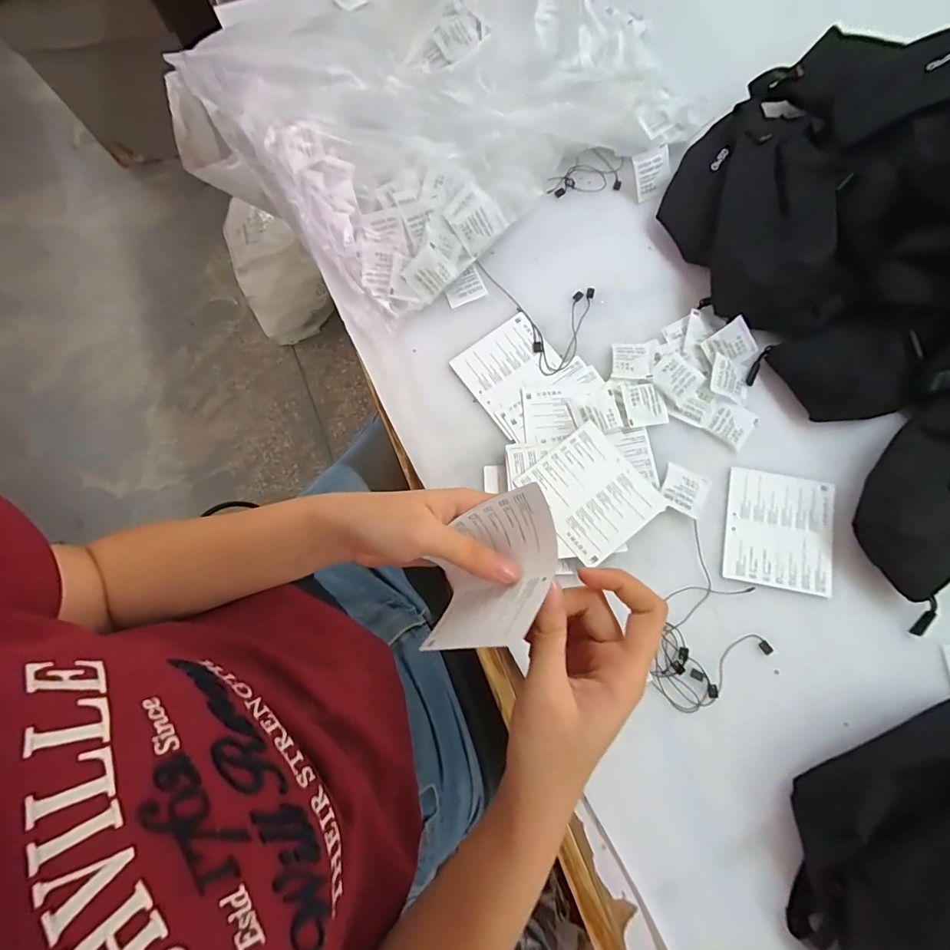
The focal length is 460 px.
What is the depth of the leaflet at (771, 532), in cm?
40.4
